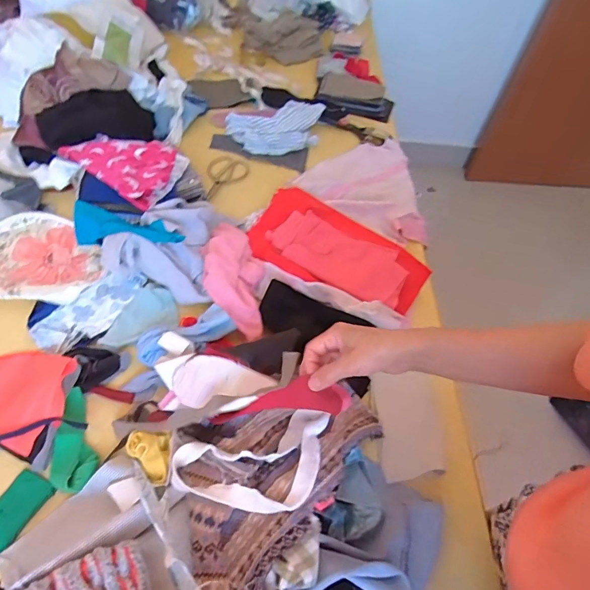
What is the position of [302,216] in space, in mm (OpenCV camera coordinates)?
(15, -155, 790)

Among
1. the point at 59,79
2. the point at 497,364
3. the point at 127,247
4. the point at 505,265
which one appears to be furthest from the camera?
the point at 505,265

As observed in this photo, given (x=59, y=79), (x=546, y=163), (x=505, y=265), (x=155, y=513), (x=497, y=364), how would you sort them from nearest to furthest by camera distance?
(x=497, y=364), (x=155, y=513), (x=59, y=79), (x=546, y=163), (x=505, y=265)

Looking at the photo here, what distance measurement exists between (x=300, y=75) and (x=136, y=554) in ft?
3.528

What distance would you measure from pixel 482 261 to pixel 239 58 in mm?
1505

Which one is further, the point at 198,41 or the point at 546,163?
the point at 546,163

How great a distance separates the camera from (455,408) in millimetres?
588

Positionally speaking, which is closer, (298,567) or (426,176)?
(298,567)

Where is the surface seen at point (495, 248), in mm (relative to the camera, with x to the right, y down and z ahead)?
(975, -227, 1957)

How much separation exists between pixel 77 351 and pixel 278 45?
981 millimetres

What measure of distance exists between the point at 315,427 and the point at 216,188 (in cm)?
55.6

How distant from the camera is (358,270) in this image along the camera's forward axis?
0.724 metres

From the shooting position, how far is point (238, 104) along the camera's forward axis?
100.1 cm

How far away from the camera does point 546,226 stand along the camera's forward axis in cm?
180.1

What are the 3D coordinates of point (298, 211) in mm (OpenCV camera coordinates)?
(8, -167, 801)

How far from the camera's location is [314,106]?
0.975m

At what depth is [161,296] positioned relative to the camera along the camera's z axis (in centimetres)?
68.7

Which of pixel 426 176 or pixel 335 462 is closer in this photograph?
pixel 335 462

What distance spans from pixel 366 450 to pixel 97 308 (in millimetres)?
486

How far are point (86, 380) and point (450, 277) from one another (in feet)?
6.248

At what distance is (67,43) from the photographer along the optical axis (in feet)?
2.736

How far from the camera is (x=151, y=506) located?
46.5 cm

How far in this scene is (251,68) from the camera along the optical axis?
1.092 m
